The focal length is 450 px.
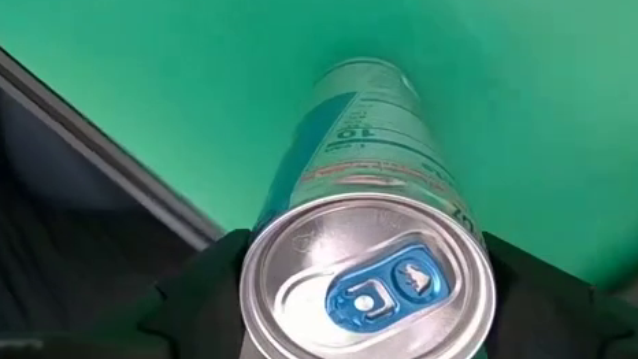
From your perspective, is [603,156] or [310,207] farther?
[603,156]

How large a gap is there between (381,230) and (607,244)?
189 millimetres

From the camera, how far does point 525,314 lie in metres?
0.079

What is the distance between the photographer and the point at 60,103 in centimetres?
24.7

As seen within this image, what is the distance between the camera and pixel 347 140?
0.329ft

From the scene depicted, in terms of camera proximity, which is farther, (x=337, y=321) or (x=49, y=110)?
(x=49, y=110)

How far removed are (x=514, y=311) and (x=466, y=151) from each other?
141 millimetres

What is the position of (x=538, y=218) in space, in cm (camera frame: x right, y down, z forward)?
(10.8, 1.9, 21.8)

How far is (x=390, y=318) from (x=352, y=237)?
0.017 metres

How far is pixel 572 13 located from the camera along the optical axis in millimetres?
184

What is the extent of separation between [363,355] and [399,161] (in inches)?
1.55

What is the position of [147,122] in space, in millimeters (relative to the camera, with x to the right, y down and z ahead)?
(-94, -31, 242)

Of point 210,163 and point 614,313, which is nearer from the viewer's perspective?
point 614,313

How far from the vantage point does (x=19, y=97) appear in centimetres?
25.0

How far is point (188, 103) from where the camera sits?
23.3 centimetres

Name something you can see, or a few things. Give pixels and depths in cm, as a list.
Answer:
- silver-blue can (368,199): 7.9 cm

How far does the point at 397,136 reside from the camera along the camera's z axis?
0.103 meters

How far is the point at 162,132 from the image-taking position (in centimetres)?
24.2
